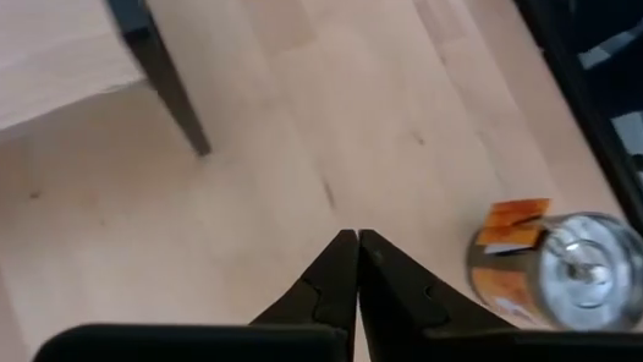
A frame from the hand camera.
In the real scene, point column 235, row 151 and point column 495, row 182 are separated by 0.219m, point to point.
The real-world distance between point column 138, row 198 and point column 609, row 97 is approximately 0.420m.
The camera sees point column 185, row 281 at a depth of 0.293m.
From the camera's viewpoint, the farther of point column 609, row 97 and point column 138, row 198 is point column 609, row 97.
